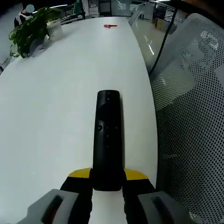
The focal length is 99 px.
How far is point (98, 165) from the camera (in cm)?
10.5
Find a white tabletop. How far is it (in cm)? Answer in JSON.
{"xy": [47, 116], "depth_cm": 16.8}
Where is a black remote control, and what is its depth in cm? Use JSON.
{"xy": [107, 135], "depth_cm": 11.6}
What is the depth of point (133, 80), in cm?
19.1
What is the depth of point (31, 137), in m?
0.152
